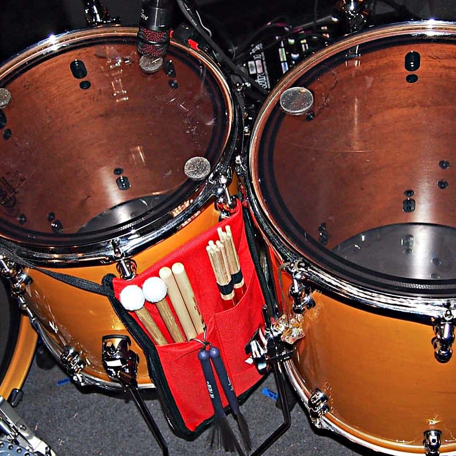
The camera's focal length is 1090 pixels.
the depth at the red fabric pouch at pixel (216, 334)?
1: 0.8 metres
2: 2.8 metres
3: 5.5 metres
4: 1.5 metres
4
How far apart are the red fabric pouch at pixel (216, 334) and the drum stick at pixel (178, 303) in real space, point to point?
0.1 metres
